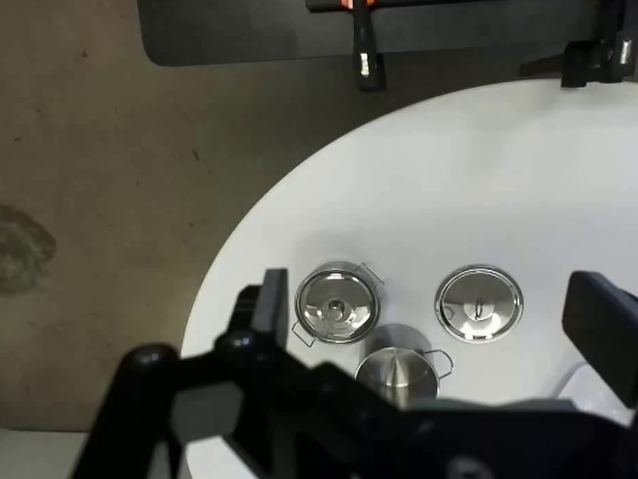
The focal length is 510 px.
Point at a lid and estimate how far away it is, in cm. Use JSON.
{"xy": [477, 294], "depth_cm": 59.9}
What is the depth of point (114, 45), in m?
1.371
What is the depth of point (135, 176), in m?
1.475
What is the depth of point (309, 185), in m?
0.600
